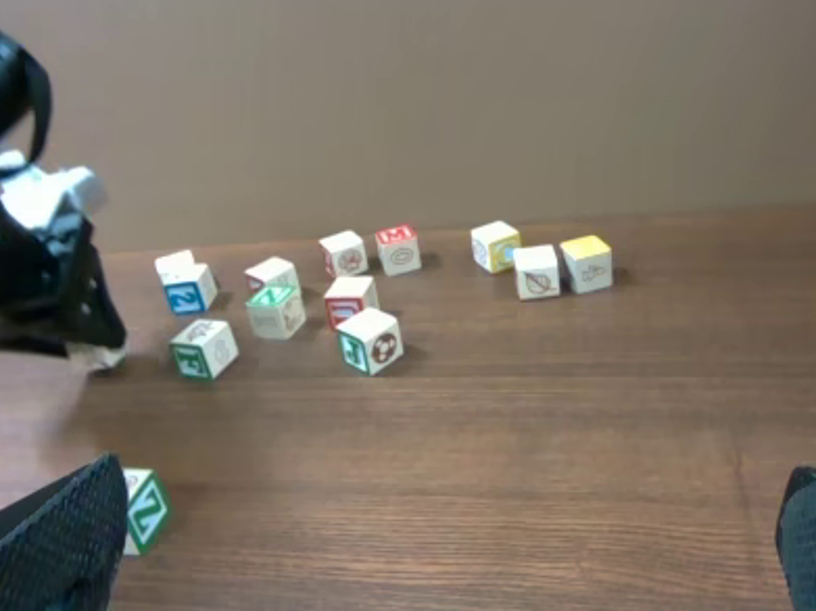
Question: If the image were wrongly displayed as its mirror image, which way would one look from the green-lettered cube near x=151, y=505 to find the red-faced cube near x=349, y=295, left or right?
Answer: Left.

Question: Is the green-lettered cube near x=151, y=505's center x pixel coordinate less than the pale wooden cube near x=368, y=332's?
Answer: Yes.

